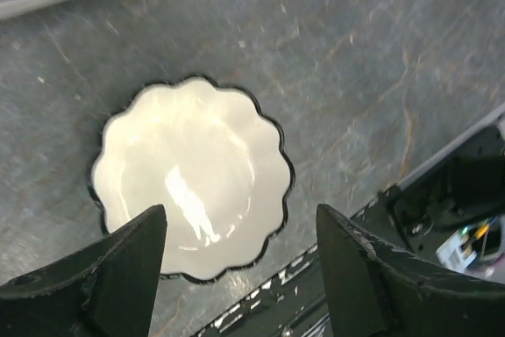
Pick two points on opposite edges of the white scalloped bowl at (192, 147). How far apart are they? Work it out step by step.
Actual span ≈ 13.2 cm
Opposite edges: (116, 115), (269, 234)
Apparent span = √((269 − 116)² + (234 − 115)²) = 194 px
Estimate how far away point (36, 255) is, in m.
0.227
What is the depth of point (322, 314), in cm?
30.3
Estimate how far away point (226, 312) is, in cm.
27.2
